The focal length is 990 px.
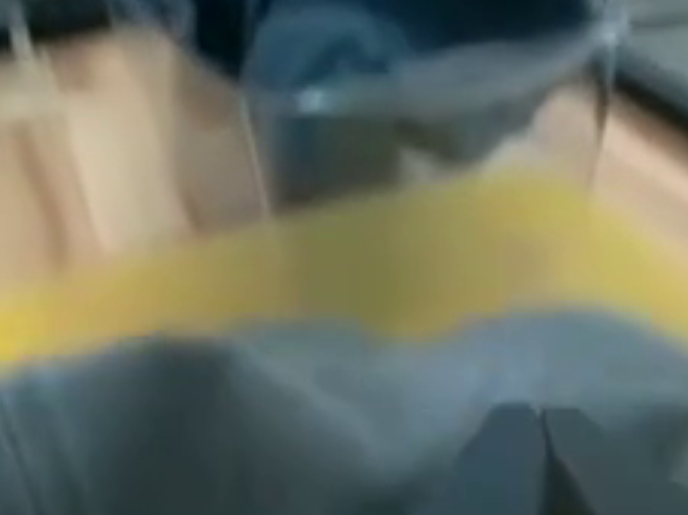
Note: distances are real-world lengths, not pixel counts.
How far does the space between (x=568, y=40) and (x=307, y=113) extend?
0.347 feet

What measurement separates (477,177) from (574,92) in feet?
0.164

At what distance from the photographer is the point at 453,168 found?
12.78 inches

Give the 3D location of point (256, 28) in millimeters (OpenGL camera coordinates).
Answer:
(-31, 85, -372)

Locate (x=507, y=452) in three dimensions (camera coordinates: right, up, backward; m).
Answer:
(0.015, -0.018, -0.089)

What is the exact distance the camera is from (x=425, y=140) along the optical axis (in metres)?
0.319

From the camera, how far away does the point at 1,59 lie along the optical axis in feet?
2.158

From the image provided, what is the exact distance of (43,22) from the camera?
0.682 m

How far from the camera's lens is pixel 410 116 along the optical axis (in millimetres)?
313

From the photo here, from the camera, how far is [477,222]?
0.322m

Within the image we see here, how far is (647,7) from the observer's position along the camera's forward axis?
335.2 cm

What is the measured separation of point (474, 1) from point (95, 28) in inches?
15.68

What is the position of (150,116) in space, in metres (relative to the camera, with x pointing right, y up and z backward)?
(-0.104, 0.077, -0.552)

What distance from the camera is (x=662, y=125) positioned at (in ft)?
1.673

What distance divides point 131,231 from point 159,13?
10.0 cm

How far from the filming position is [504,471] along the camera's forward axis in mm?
85
